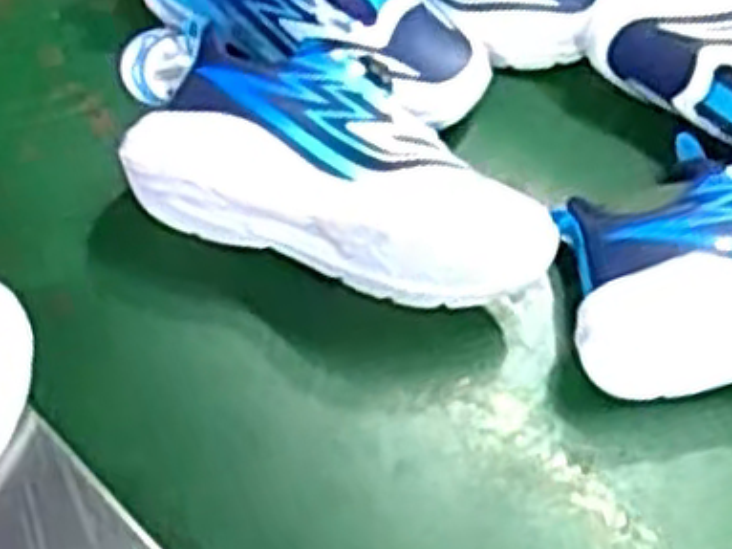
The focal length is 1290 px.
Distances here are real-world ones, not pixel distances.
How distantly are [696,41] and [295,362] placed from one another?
0.283 m

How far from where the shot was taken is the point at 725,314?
67.2 cm

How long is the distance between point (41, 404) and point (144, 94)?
214mm

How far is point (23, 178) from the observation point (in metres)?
0.721

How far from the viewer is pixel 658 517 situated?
2.222ft

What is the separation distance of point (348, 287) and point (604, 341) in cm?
14.2

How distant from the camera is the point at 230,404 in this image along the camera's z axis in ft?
2.240

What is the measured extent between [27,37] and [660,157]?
387 millimetres

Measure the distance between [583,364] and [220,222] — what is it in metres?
0.209

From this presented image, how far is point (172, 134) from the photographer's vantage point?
0.685 metres

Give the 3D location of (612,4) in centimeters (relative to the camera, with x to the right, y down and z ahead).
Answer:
(14.4, -15.8, 75.6)

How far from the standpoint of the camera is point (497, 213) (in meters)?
0.660

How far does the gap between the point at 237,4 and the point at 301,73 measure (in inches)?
3.35

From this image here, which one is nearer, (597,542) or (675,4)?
(597,542)

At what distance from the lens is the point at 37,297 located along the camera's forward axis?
68.7 centimetres

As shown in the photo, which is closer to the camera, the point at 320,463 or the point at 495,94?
the point at 320,463

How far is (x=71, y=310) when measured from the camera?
0.690 meters

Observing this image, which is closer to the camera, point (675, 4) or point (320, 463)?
point (320, 463)

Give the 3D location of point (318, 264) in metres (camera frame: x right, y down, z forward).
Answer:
(-0.027, -0.005, 0.716)

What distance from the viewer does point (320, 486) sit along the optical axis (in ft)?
2.185

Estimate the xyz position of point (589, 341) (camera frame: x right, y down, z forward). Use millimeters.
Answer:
(116, 35, 679)
